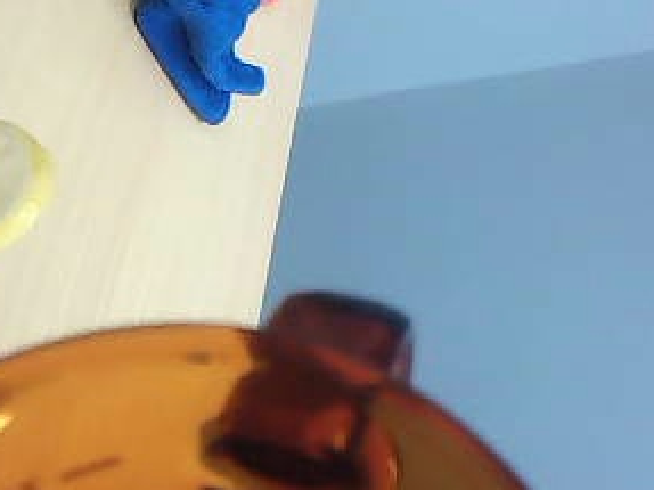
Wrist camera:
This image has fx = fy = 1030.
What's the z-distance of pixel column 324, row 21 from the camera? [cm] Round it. Approximately 237 cm
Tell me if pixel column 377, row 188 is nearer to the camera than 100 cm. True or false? False
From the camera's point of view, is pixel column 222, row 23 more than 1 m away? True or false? False
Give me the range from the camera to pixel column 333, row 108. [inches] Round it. Approximately 102 in
